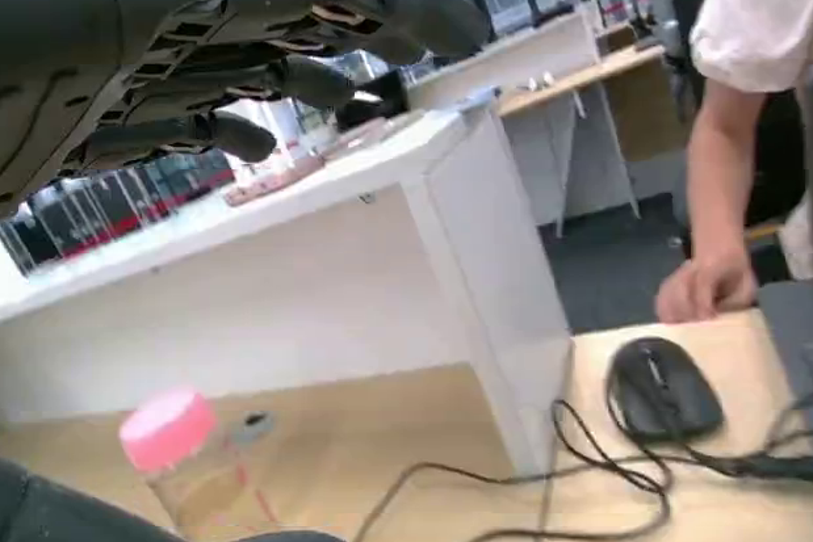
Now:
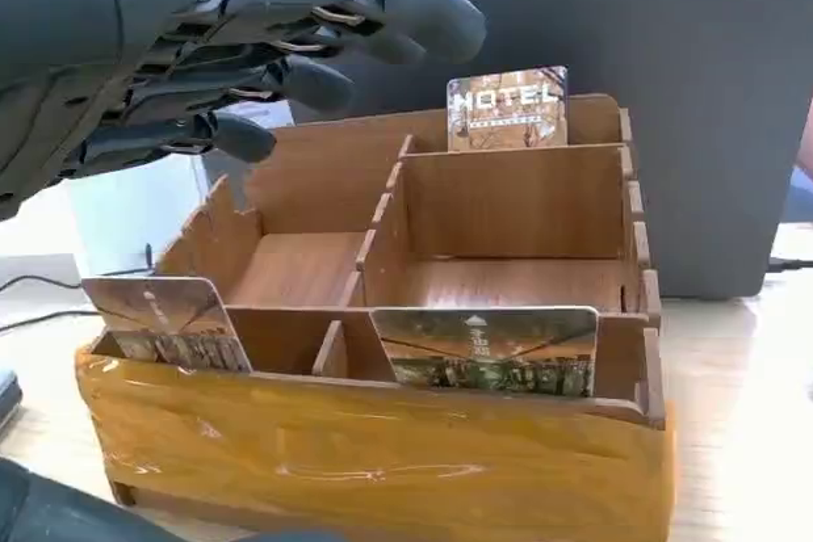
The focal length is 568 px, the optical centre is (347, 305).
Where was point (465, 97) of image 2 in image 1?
out of view
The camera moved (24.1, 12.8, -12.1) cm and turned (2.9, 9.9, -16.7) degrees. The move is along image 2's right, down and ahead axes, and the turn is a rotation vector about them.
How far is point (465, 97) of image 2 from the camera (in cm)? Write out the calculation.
Same point in image 1: out of view, so can't triangulate
Depth by eye ≈ 23.8 cm
